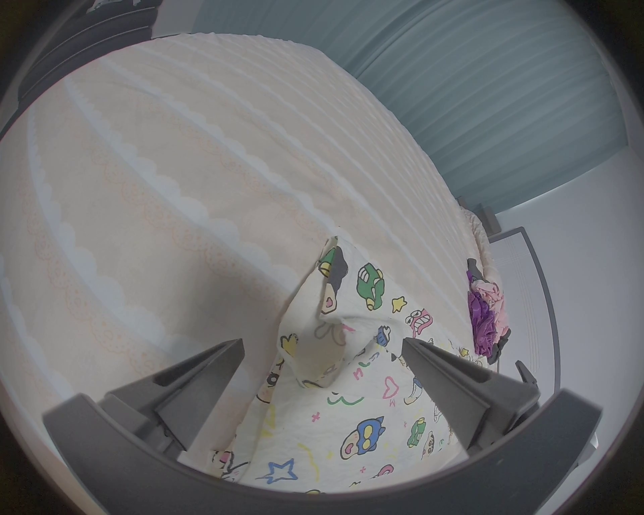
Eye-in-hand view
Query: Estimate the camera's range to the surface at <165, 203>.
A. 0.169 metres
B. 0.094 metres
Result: B
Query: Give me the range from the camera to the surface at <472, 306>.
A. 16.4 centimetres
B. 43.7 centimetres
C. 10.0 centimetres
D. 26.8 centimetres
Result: B
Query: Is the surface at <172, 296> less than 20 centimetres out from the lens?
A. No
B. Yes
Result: B
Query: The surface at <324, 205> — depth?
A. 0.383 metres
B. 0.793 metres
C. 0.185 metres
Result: C
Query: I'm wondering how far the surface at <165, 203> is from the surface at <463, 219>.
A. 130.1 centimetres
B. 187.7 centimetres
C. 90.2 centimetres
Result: A
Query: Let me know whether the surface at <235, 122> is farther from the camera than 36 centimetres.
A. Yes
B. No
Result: B
